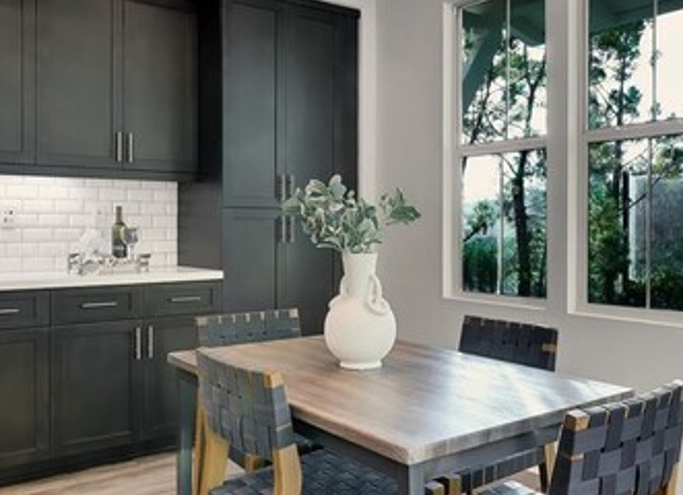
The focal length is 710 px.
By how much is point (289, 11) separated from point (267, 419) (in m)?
3.24

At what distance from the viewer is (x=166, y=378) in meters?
4.01

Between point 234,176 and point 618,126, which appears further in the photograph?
point 234,176

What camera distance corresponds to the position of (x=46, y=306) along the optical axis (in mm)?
3664

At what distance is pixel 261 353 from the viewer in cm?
253

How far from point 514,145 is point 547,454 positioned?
212 cm

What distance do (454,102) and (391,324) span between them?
226cm

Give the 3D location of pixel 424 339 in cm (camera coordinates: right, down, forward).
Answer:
(51, 55, 431)

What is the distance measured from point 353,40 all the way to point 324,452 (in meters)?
3.05

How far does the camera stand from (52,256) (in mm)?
4259

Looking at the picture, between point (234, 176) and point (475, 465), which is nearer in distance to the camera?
point (475, 465)

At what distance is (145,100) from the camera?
13.8ft

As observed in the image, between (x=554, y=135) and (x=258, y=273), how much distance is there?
1.92 m

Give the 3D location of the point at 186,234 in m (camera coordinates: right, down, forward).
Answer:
(-0.95, -0.09, 4.57)

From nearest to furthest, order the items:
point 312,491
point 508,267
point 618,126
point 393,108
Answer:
point 312,491, point 618,126, point 508,267, point 393,108

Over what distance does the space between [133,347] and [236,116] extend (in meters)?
1.40

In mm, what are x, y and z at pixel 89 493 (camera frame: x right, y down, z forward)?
(-1148, 1132, 3481)

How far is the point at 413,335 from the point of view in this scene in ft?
14.4

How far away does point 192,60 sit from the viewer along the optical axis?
4.39m

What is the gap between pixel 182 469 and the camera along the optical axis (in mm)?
2505

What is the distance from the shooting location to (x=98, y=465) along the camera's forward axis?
12.6 feet

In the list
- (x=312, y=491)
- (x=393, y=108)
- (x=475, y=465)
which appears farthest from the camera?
(x=393, y=108)

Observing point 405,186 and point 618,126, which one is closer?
point 618,126
